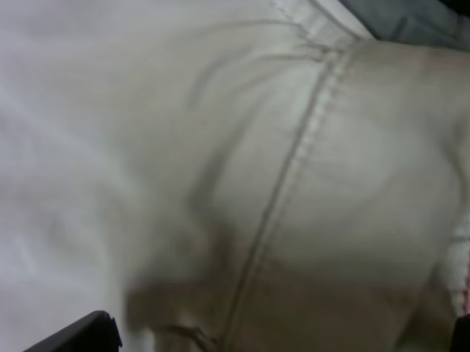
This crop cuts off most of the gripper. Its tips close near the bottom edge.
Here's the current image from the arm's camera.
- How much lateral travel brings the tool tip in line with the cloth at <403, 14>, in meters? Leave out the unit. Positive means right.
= +0.03
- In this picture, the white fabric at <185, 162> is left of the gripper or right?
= left
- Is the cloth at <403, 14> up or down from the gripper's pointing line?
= up
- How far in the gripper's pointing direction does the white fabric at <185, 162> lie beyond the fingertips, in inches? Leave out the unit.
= 1
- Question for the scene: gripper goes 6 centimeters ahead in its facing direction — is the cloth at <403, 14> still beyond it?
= No
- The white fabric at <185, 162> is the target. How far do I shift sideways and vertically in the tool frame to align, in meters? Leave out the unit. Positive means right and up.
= -0.03, +0.03
